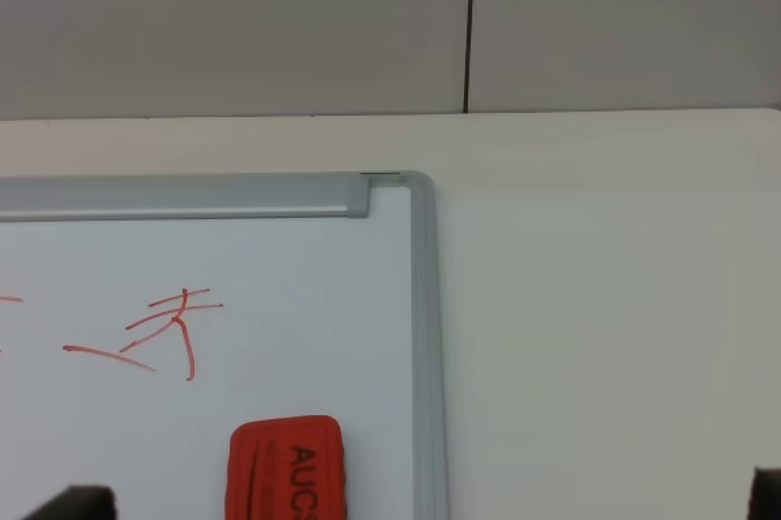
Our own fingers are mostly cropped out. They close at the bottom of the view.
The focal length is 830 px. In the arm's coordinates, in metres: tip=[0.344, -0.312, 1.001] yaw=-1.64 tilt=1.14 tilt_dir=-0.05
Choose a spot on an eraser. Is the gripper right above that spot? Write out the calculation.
Eraser: pixel (283, 516)
Spot straight below the gripper: below the picture
Gap right in the picture ≈ -0.060 m
Gap up in the picture ≈ 0.129 m
Picture right, in the arm's axes = (cos(yaw), sin(yaw)) = (cos(-1.64), sin(-1.64)) = (-0.069, -0.998)
Picture up, in the arm's axes = (-sin(yaw), cos(yaw)) = (0.998, -0.069)
Move = gap right × picture right + gap up × picture up = -0.060 × (-0.069, -0.998) + 0.129 × (0.998, -0.069) = (0.133, 0.051) m
Goal = tip + move = (0.344, -0.312) + (0.133, 0.051) = (0.477, -0.261) m
Distance to move = √(0.133² + 0.051²) = 0.142 m
Lined up (within 0.02 m)? 0.142 ≥ 0.02, so no
